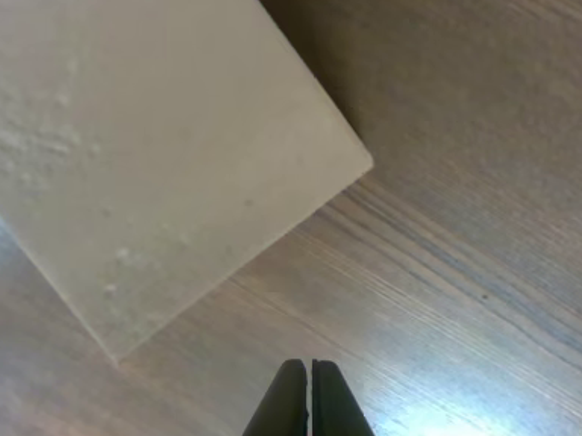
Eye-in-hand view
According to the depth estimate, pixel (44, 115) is 19.5 centimeters from the camera.
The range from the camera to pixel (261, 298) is 33.2 centimeters.
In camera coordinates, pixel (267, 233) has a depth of 20.4 centimeters.
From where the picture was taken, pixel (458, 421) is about 33.1 centimeters away.
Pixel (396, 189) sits 30.6 centimeters from the camera.
